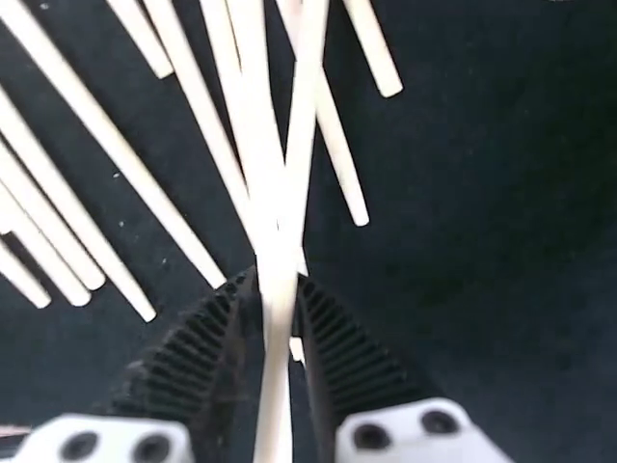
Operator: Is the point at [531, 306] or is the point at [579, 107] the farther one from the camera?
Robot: the point at [531, 306]
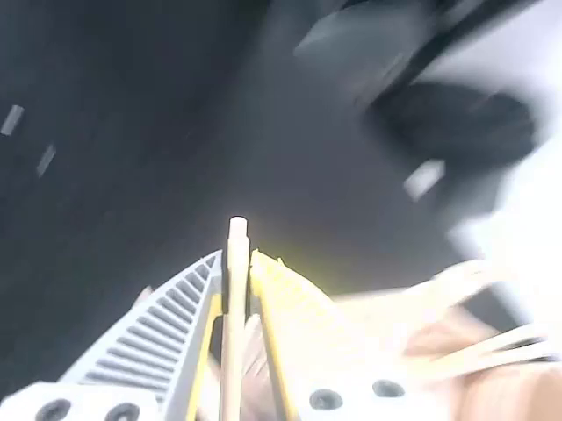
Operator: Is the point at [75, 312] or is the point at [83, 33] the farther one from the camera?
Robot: the point at [83, 33]
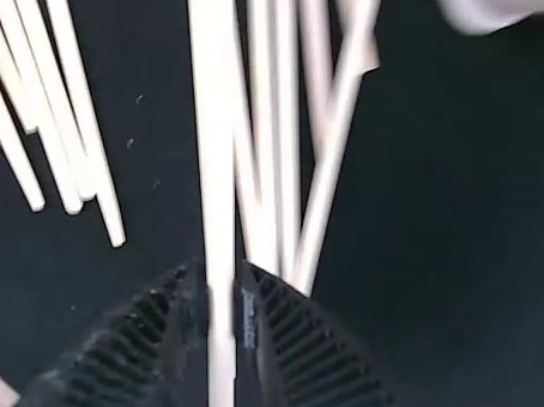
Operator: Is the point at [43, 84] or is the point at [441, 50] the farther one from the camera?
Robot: the point at [441, 50]
